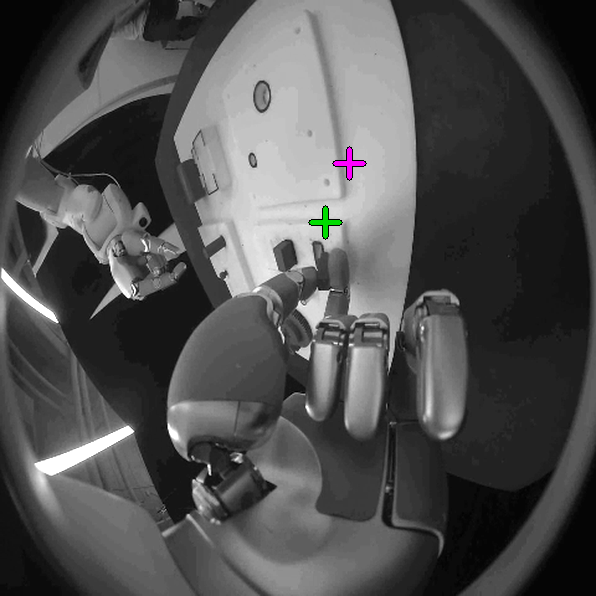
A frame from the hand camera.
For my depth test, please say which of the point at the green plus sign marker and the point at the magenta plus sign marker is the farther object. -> The point at the green plus sign marker
